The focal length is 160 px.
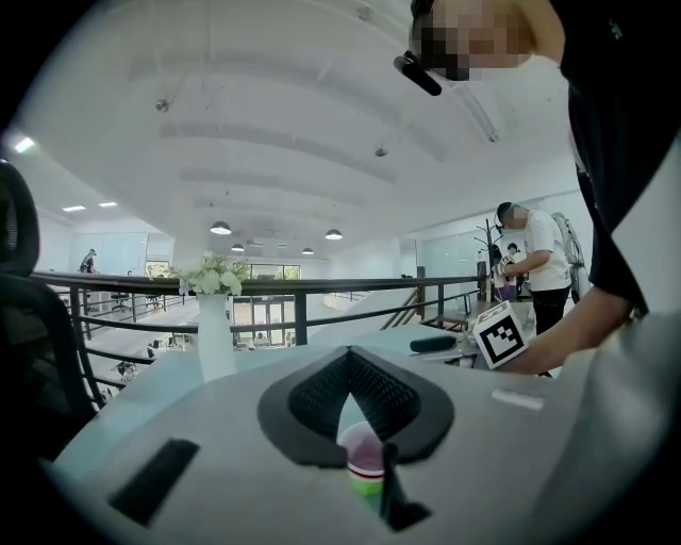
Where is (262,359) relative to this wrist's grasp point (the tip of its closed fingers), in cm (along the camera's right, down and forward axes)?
(-29.2, 25.2, 36.6)

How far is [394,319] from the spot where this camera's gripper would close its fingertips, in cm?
341.6

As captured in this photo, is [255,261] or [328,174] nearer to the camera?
[328,174]

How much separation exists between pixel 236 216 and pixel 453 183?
20.771 ft

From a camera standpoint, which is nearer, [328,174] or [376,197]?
[328,174]

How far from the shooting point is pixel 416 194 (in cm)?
372.8

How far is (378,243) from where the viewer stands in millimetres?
4981

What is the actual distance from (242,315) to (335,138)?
23.793 ft

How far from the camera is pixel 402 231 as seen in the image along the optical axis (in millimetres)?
4250

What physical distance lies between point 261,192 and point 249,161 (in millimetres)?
1031

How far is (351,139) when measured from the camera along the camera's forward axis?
2.687 metres

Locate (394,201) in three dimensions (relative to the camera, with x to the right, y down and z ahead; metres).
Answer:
(1.423, -1.999, 4.345)

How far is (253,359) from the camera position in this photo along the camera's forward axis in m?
0.465

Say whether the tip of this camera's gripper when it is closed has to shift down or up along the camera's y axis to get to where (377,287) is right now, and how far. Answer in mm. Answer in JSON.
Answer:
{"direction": "down", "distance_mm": 64}

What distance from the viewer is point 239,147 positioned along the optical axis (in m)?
2.521

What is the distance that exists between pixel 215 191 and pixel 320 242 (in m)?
4.002

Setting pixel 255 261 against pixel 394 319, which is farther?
pixel 255 261

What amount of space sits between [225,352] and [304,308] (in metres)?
0.512

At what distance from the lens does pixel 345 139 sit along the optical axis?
2699mm

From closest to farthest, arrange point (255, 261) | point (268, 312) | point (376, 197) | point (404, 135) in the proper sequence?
1. point (404, 135)
2. point (376, 197)
3. point (255, 261)
4. point (268, 312)

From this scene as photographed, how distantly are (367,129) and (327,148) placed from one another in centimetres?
95.1

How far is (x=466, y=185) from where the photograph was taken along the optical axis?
270.4cm

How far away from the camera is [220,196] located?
12.172 ft

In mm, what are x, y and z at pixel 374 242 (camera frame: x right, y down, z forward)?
(933, -918, 5088)

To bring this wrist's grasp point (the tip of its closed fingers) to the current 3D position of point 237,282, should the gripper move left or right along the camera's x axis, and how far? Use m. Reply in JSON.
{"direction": "left", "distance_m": 0.273}

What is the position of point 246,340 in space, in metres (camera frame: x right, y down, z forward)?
(-4.029, 2.845, 5.665)

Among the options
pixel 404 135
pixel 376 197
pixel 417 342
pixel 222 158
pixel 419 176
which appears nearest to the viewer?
pixel 417 342
